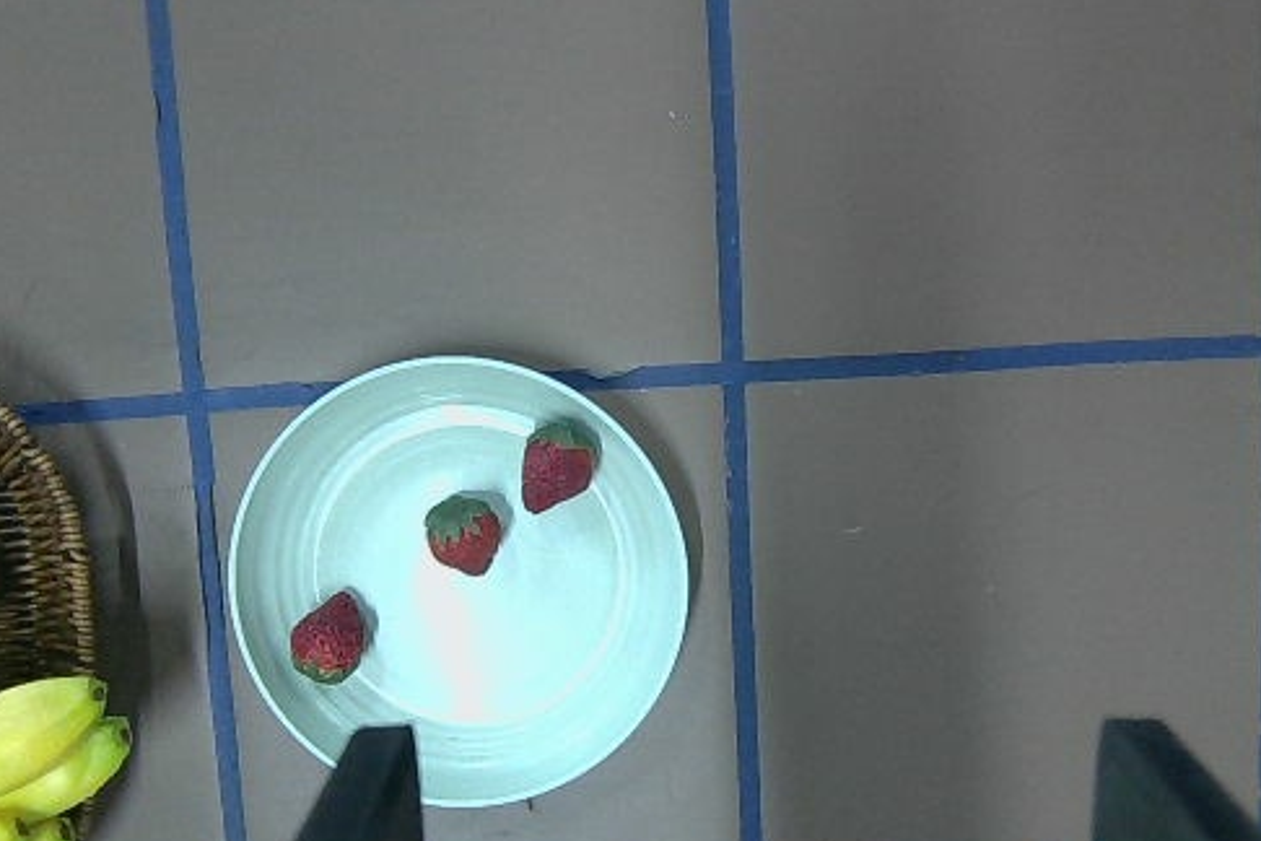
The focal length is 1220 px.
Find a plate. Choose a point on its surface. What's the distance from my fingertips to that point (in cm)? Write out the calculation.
Where the fingertips would meet: pixel (756, 755), depth ~ 15.9 cm
Plate: pixel (559, 689), depth ~ 54.5 cm
Forward = object depth - fingertip depth = 54.5 - 15.9 = 38.6 cm
Right of the fingertips ~ -6.1 cm
Down from the fingertips ~ 6.4 cm
Total distance = sqrt(forward**2 + right**2 + down**2) = sqrt(38.6**2 + (-6.1)**2 + 6.4**2) = 39.6 cm
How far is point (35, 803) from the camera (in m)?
0.48
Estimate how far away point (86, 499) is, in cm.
54.1
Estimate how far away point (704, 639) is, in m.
0.55
